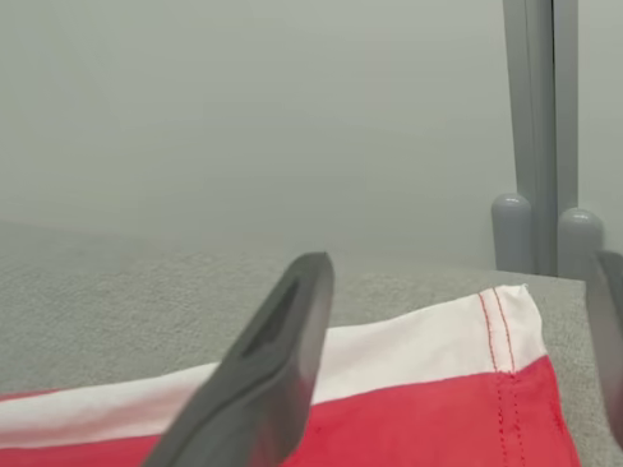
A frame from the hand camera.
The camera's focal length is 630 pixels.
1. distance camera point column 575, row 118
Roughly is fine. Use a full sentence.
The estimated depth of point column 575, row 118 from the camera is 49 centimetres.
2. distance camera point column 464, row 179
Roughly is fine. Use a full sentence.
The estimated depth of point column 464, row 179 from the camera is 59 centimetres.
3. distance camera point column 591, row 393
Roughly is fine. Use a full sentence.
The estimated depth of point column 591, row 393 from the camera is 19 centimetres.
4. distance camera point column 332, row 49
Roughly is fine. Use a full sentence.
The estimated depth of point column 332, row 49 from the camera is 59 centimetres.
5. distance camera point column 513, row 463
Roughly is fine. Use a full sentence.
The estimated depth of point column 513, row 463 from the camera is 16 centimetres.
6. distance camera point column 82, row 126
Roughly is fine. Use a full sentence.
The estimated depth of point column 82, row 126 from the camera is 84 centimetres.
